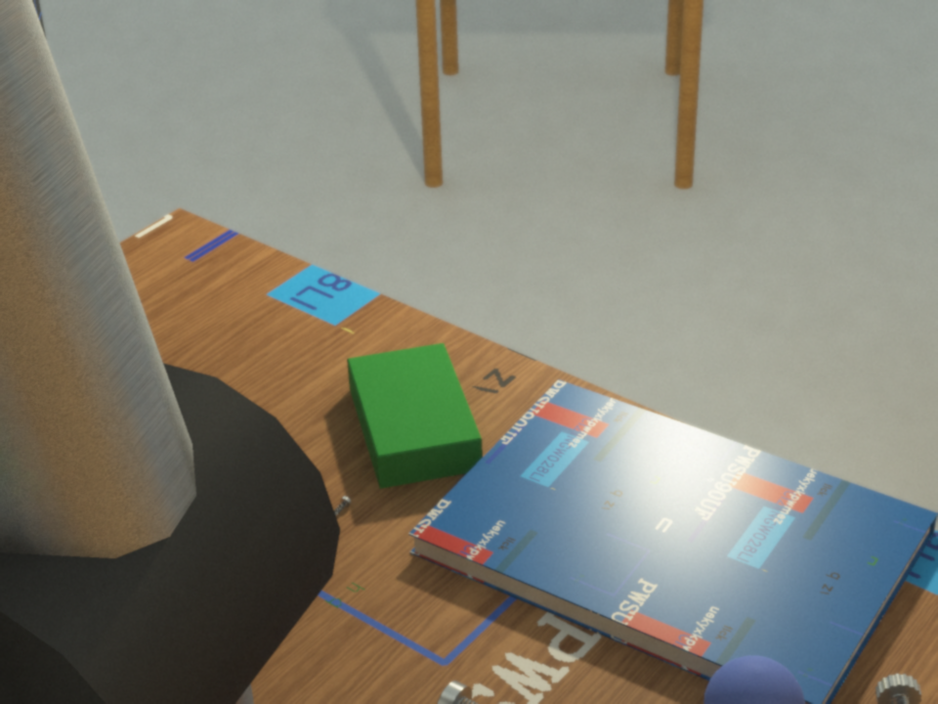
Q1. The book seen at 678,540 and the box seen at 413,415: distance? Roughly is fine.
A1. I'd say 6 inches.

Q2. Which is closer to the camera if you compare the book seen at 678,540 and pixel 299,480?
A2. The closer one is pixel 299,480.

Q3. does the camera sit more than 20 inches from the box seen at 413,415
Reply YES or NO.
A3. YES

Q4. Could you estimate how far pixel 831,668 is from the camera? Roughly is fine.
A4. 29 inches from the camera.

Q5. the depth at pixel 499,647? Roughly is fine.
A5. 30 inches from the camera.

